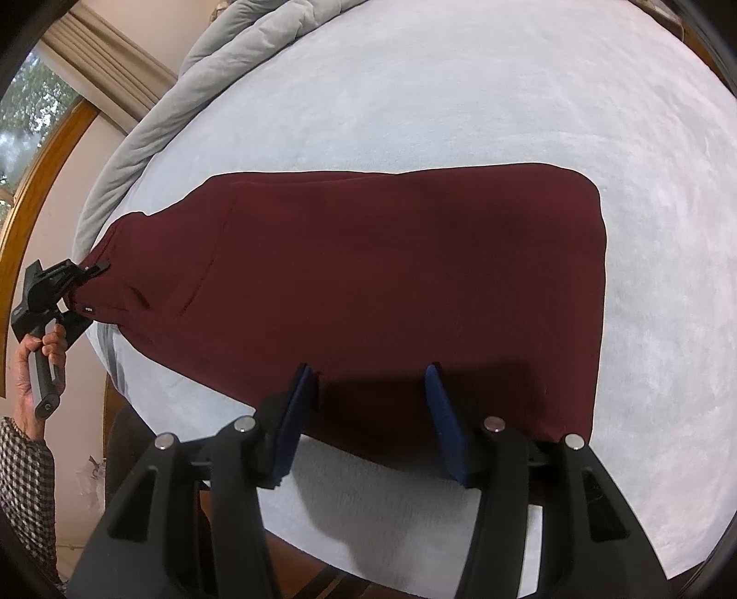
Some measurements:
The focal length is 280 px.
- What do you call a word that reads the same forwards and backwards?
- A palindrome
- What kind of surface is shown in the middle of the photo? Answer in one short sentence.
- It is a bed-like surface covered in pale, soft-looking fabric.
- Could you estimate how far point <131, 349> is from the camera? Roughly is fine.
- 11 inches
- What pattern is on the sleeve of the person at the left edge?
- A small dark and light check
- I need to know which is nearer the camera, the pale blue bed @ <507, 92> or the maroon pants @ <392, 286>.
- the maroon pants
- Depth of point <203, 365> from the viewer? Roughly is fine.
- 7 inches
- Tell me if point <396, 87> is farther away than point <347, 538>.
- yep
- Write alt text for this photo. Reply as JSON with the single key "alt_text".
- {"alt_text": "A dark red garment lies on a pale bed while a hand at the left holds a black gripping tool at one end of it."}
